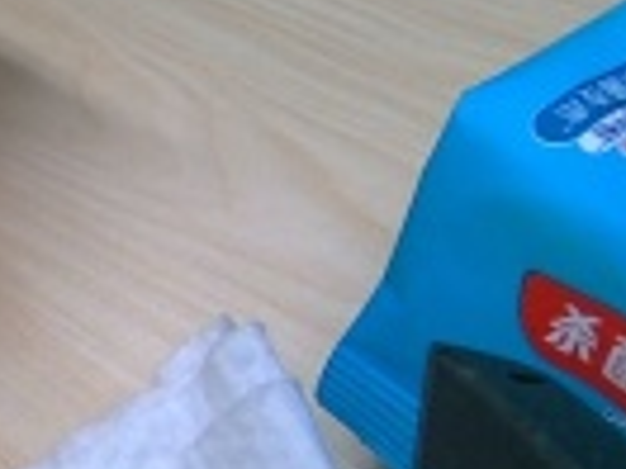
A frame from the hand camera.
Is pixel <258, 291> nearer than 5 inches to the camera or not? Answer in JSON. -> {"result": false}
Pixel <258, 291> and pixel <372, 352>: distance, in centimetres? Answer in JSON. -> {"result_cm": 5.2}
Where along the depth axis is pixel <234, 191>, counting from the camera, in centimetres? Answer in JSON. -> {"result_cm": 22.2}
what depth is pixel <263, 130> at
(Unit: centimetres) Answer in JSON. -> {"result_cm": 23.6}
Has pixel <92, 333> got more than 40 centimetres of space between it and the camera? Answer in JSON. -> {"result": false}
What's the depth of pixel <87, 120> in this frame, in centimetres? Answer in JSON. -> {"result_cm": 23.8}
